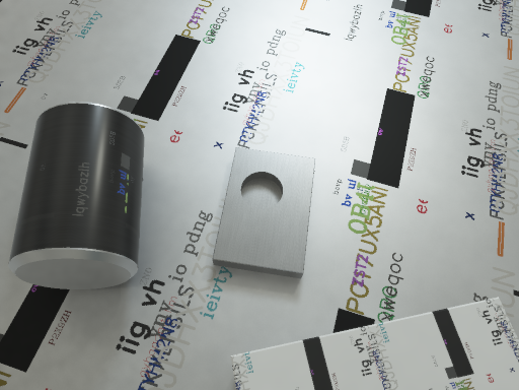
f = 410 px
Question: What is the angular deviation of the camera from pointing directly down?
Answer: About 27 deg

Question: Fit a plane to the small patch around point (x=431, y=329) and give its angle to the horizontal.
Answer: About 0 deg

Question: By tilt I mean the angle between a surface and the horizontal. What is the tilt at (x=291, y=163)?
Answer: About 0 deg

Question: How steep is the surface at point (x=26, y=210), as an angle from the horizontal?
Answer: About 36 deg

